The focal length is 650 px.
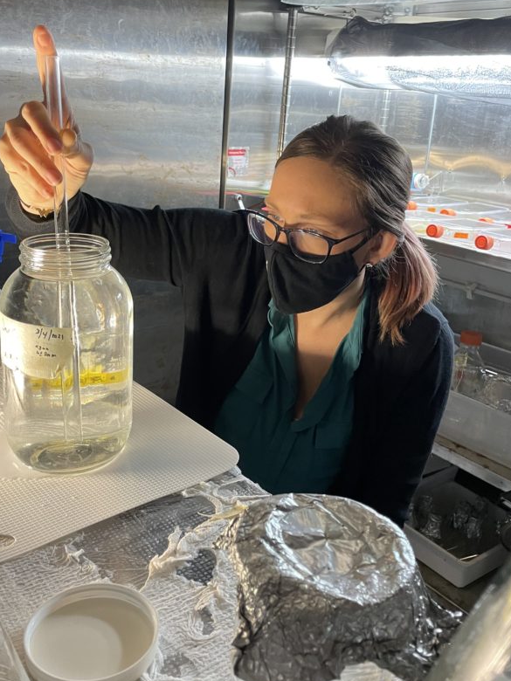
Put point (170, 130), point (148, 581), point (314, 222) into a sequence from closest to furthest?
point (148, 581)
point (314, 222)
point (170, 130)

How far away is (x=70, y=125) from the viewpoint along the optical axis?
3.18 ft

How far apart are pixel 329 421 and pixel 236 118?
1.15m

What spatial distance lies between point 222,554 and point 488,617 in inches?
15.1

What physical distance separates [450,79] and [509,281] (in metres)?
0.58

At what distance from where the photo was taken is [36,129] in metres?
0.85

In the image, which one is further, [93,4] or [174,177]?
[174,177]

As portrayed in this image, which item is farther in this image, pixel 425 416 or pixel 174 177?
pixel 174 177

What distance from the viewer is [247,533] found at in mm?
441

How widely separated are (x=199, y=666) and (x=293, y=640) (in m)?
0.19

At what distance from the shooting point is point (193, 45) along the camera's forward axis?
181cm

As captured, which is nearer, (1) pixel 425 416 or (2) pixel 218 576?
(2) pixel 218 576

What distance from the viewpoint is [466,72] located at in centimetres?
161

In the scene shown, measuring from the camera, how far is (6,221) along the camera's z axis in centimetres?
160

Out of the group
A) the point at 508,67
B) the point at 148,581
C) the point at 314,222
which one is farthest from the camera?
the point at 508,67

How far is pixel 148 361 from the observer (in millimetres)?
2045

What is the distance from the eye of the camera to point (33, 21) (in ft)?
4.90

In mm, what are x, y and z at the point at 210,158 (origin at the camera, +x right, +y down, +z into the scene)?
(-138, -562, 1984)

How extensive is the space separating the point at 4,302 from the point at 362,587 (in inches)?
21.2

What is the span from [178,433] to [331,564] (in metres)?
0.45

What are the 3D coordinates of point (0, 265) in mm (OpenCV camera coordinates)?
(-636, -186, 1594)

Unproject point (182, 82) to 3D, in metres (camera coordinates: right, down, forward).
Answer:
(-0.21, -0.74, 1.83)

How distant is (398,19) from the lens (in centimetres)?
188
